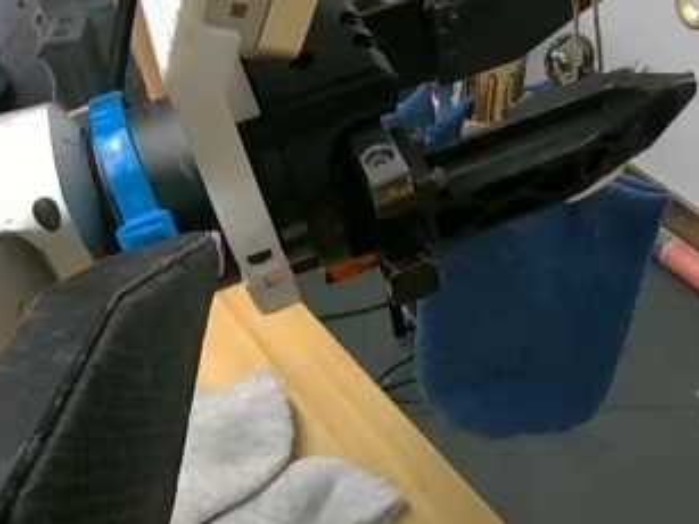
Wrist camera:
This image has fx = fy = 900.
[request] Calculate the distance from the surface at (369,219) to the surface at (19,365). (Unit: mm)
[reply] I get 127 millimetres.
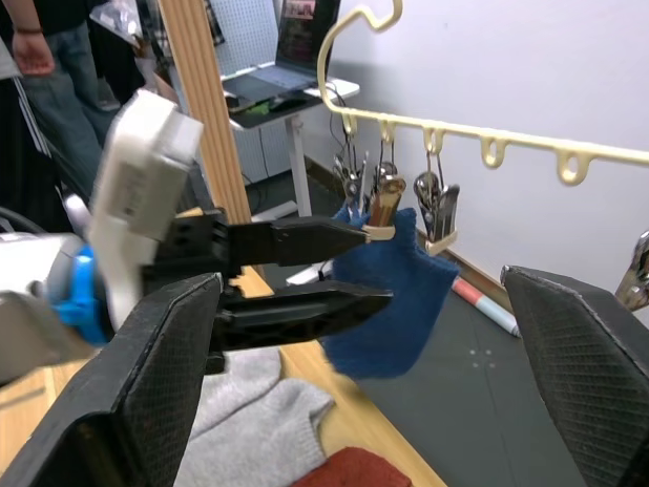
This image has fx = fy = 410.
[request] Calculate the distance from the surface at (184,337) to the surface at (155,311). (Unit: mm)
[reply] I get 8 millimetres.
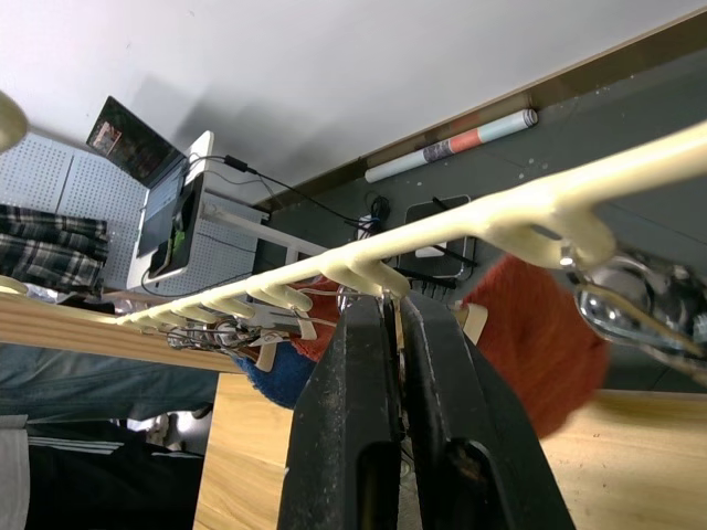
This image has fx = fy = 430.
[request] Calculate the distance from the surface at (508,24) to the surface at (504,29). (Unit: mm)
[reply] I get 14 millimetres.
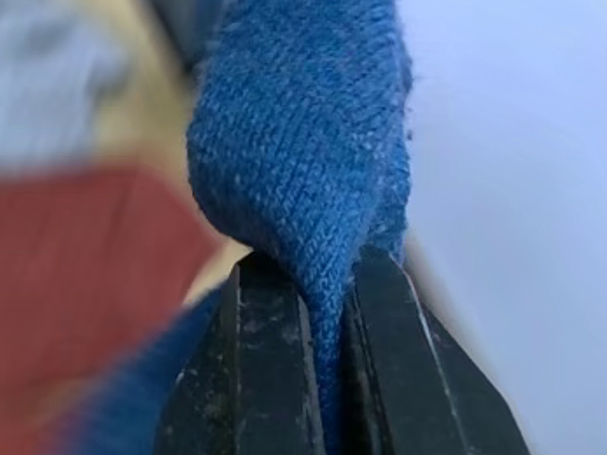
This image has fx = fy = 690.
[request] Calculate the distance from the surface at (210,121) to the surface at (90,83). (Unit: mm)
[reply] I get 205 millimetres.
